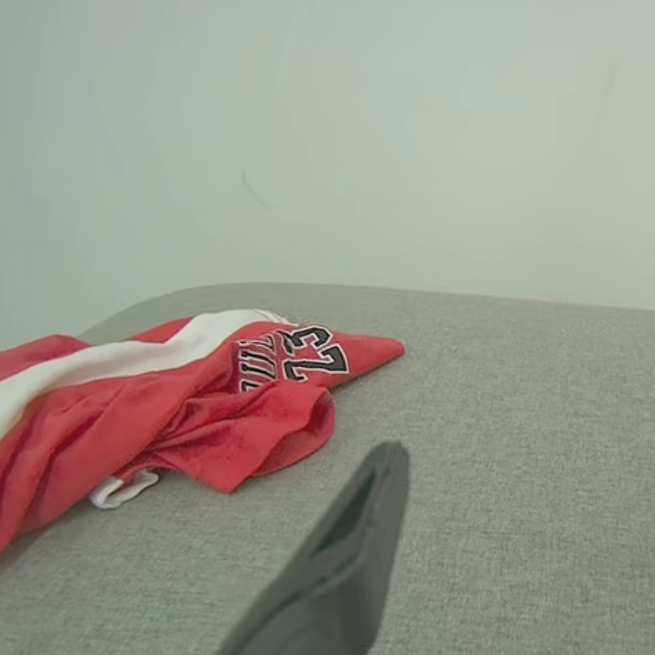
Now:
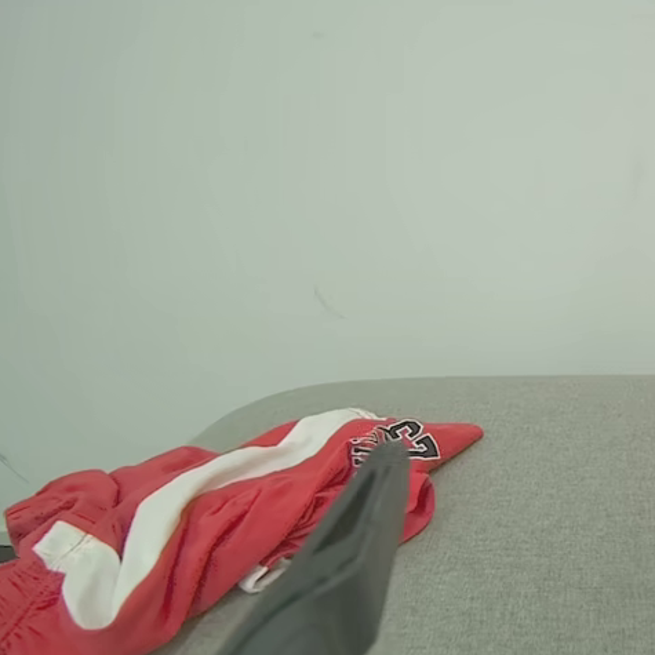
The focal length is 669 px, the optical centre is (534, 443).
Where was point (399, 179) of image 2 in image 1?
[345, 58]
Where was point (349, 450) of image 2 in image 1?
[235, 353]
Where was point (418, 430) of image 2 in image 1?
[326, 339]
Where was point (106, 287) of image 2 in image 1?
[7, 153]
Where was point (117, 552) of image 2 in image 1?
out of view
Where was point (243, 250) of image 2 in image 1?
[164, 123]
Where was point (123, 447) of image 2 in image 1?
[26, 337]
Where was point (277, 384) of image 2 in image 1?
[199, 281]
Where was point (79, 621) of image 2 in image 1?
out of view
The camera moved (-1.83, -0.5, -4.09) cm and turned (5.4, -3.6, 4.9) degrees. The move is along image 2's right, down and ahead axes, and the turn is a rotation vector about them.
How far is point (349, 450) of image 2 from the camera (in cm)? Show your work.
In image 1: (235, 353)
Lens distortion: small
Without the rotation = (235, 353) rotated by (-5.4, 3.6, -4.9) degrees = (282, 441)
Shift in x = 282 - 349 = -67 px
Pixels from centre = 282 - 534 = -252 px
Depth = (focal length * move right - pixels from centre * move ahead) / shift = (669 * (-1.83) - (-252) * (-4.09)) / (-67) = (-1224.27 - 1030.68) / (-67) = -2254.95 / (-67) = 33.7 cm
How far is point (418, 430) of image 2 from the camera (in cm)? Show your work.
In image 1: (326, 339)
Lens distortion: small
Without the rotation = (326, 339) rotated by (-5.4, 3.6, -4.9) degrees = (368, 420)
Shift in x = 368 - 418 = -50 px
Pixels from centre = 368 - 534 = -166 px
Depth = (focal length * move right - pixels from centre * move ahead) / shift = (669 * (-1.83) - (-166) * (-4.09)) / (-50) = (-1224.27 - 678.94) / (-50) = -1903.21 / (-50) = 38.1 cm
